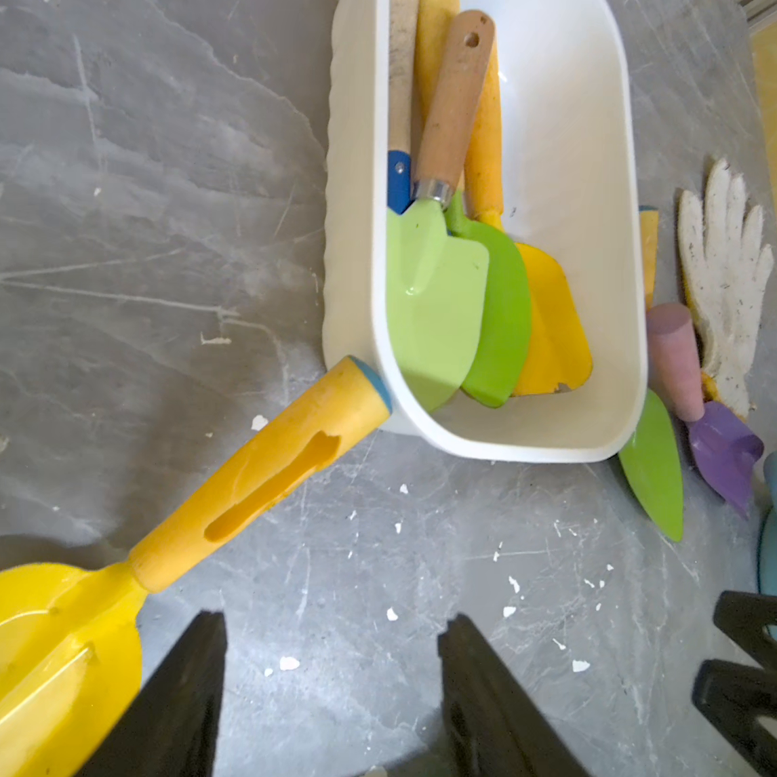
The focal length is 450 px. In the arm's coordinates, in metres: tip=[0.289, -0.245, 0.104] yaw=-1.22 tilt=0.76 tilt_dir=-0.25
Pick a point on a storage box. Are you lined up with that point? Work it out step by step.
Storage box: pixel (575, 129)
Where the gripper would land, going straight down: (205, 547)
Gap right in the image ≈ 0.198 m
Gap up in the image ≈ 0.209 m
Image right, in the arm's axes = (cos(yaw), sin(yaw)) = (cos(-1.22), sin(-1.22)) = (0.344, -0.939)
Image up, in the arm's axes = (-sin(yaw), cos(yaw)) = (0.939, 0.344)
Move = gap right · image right + gap up · image up = 0.198 · (0.344, -0.939) + 0.209 · (0.939, 0.344) = (0.264, -0.114) m
Goal = tip + move = (0.289, -0.245) + (0.264, -0.114) = (0.553, -0.359) m
Length of the move = √(0.264² + (-0.114)²) = 0.288 m
Lined up (within 0.02 m)? 0.288 ≥ 0.02, so no
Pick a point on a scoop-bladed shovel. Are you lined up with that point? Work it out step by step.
Scoop-bladed shovel: pixel (176, 548)
Where the gripper would land, going straight down: (205, 547)
Gap right in the image ≈ -0.017 m
Gap up in the image ≈ 0.006 m
Image right, in the arm's axes = (cos(yaw), sin(yaw)) = (cos(-1.22), sin(-1.22)) = (0.344, -0.939)
Image up, in the arm's axes = (-sin(yaw), cos(yaw)) = (0.939, 0.344)
Move = gap right · image right + gap up · image up = -0.017 · (0.344, -0.939) + 0.006 · (0.939, 0.344) = (0.000, 0.018) m
Goal = tip + move = (0.289, -0.245) + (0.000, 0.018) = (0.289, -0.227) m
Length of the move = √(0.000² + 0.018²) = 0.018 m
Lined up (within 0.02 m)? 0.018 < 0.02, so yes
